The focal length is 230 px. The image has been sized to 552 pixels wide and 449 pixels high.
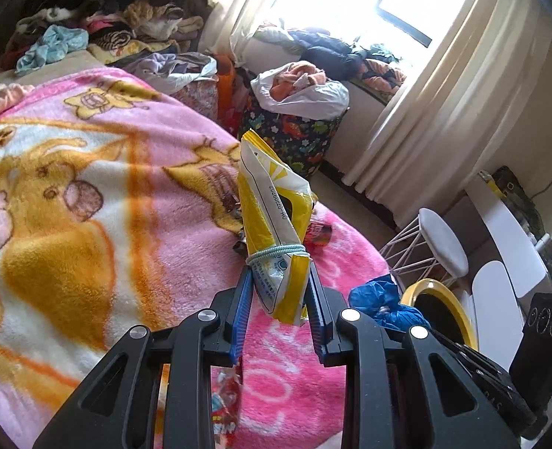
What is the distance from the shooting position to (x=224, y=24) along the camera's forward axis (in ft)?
3.49

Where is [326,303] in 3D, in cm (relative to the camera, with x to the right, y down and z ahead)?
(2.0, 3.2, 8.8)

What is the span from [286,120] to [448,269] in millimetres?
961

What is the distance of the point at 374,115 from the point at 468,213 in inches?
34.81

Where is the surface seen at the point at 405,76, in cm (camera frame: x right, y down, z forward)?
(77.6, -88.1, 99.0)

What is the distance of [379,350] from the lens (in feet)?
0.19

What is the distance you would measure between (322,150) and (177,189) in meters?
1.08

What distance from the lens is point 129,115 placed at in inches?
12.55

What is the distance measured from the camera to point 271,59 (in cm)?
129.2

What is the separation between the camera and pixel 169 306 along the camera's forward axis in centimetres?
17.1

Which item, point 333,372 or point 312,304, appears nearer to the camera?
point 312,304

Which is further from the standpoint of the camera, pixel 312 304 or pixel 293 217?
pixel 293 217

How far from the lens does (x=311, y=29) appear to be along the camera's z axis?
1.18m

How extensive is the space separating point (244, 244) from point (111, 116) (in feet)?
1.14

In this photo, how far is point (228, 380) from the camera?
139 mm

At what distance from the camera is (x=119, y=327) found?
13.6cm

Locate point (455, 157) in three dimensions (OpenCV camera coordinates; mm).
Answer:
(1001, -365, 943)

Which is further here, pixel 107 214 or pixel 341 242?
pixel 341 242

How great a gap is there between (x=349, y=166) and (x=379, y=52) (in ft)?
2.80

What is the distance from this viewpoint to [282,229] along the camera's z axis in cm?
12.5

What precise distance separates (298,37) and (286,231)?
1662mm

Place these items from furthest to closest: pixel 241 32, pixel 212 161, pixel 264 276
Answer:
1. pixel 241 32
2. pixel 212 161
3. pixel 264 276

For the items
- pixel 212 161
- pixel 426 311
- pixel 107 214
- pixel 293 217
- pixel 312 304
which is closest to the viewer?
pixel 312 304
